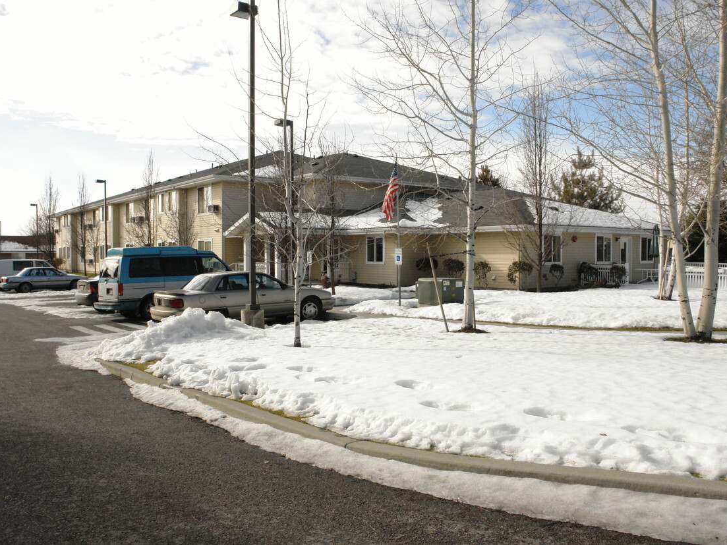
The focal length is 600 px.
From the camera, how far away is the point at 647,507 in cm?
412

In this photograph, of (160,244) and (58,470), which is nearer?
(58,470)

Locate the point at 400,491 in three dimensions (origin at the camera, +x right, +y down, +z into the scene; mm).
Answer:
(281, 1671, 4560)

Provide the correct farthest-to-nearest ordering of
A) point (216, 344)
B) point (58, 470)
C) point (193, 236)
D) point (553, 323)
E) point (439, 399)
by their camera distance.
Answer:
1. point (193, 236)
2. point (553, 323)
3. point (216, 344)
4. point (439, 399)
5. point (58, 470)

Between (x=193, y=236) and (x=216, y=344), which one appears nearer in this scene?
(x=216, y=344)

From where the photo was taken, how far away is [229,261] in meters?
33.1

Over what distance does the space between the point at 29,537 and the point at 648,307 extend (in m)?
17.1

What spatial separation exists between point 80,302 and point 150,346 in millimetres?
11873

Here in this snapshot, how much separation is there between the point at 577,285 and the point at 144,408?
77.6 ft

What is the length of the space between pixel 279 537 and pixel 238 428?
2534 millimetres

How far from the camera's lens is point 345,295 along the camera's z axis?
2368 centimetres

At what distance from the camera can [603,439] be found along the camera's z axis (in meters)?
5.09

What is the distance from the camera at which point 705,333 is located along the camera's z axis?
1149 cm

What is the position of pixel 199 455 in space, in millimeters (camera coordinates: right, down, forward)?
(-1496, 1669, 5408)

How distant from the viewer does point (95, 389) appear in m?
8.28

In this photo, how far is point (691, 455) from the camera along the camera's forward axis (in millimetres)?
4757

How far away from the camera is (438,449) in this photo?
204 inches

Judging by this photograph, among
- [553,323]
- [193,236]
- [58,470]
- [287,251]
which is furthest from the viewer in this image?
[193,236]

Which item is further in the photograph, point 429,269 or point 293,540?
point 429,269

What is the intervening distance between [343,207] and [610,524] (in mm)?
28090

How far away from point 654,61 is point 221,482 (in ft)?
33.2

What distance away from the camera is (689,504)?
4157 mm

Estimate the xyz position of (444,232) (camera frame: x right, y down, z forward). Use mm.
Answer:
(1983, -986, 14654)
